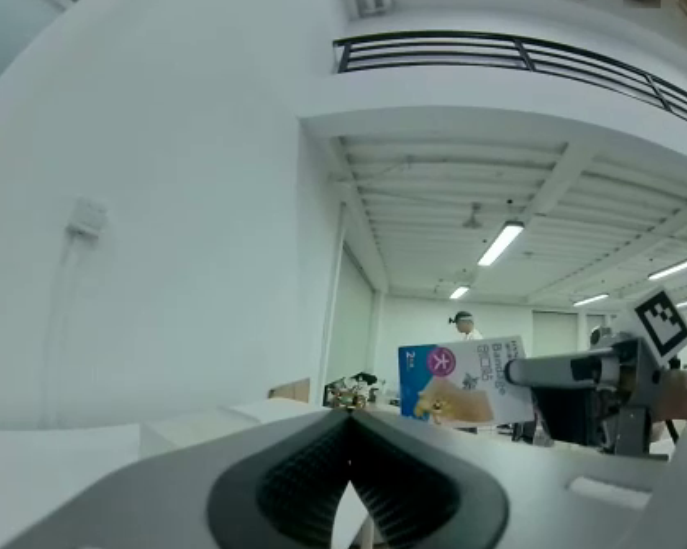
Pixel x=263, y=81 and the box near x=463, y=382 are 1.55 meters apart.
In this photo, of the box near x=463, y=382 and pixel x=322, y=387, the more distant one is pixel x=322, y=387.
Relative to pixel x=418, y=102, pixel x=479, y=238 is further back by 2.03 meters.
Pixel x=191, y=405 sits 0.78 meters from the camera.
